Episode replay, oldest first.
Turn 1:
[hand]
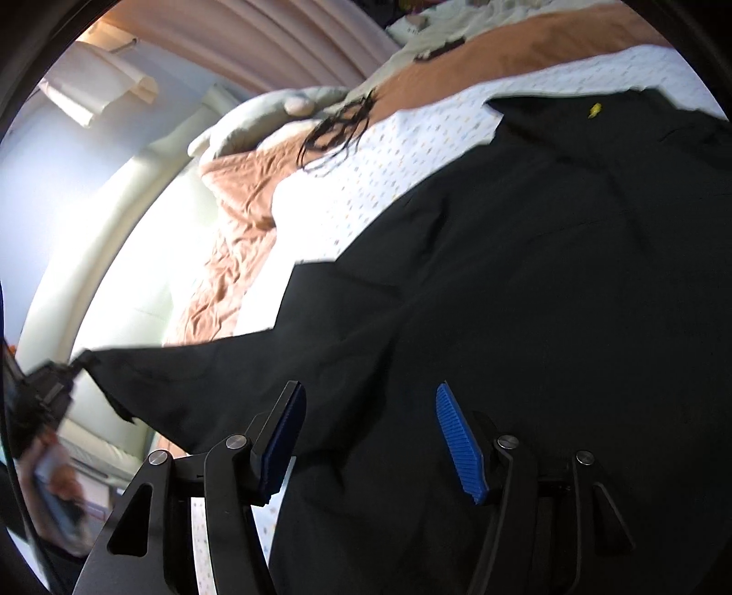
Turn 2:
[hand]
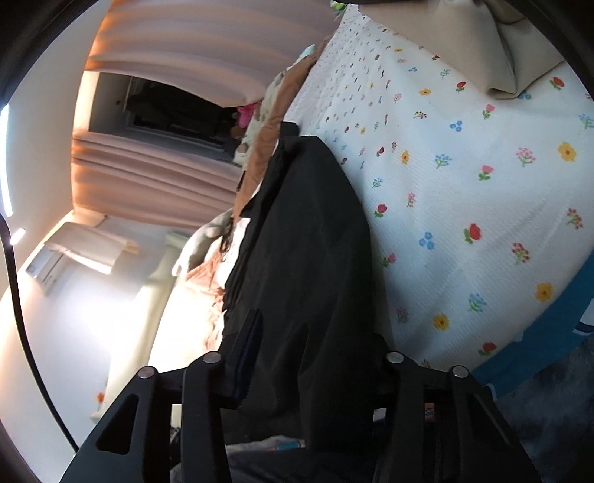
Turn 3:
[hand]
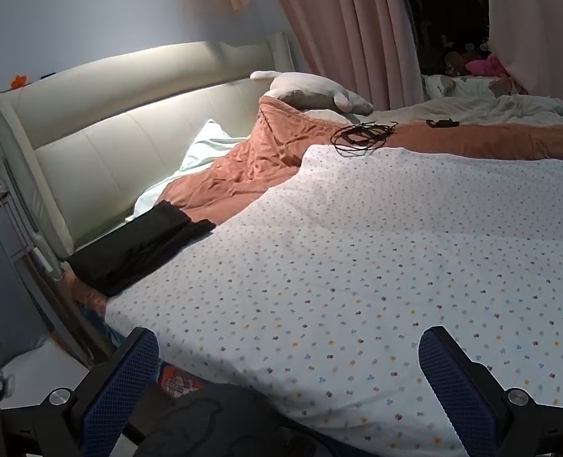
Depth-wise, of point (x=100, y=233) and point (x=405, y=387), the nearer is point (x=405, y=387).
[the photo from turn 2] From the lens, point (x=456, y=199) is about 6.3 centimetres away.
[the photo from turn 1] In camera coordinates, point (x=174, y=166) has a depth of 87.9 centimetres.
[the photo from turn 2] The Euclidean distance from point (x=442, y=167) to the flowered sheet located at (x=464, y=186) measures 1.5 centimetres.
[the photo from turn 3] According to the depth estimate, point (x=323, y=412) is 26.9 centimetres from the camera.
